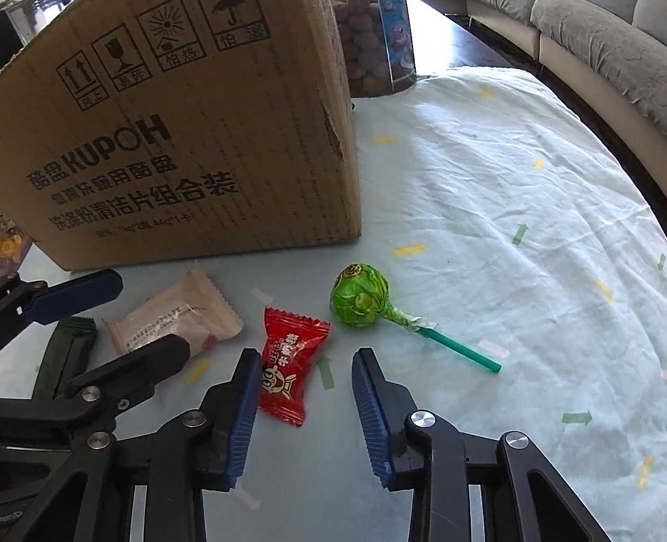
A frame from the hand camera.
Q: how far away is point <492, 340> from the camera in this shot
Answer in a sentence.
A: Point <492, 340> sits 124 mm from the camera.
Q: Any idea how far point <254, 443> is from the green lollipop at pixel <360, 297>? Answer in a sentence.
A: The distance from point <254, 443> to the green lollipop at pixel <360, 297> is 74 mm.
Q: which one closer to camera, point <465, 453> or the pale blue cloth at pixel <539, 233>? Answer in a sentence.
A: In this photo, of point <465, 453> and the pale blue cloth at pixel <539, 233>, the one closer to the camera is point <465, 453>.
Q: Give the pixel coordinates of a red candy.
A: <290, 371>
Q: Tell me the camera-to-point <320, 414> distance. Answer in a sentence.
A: Point <320, 414> lies at roughly 121 mm from the camera.
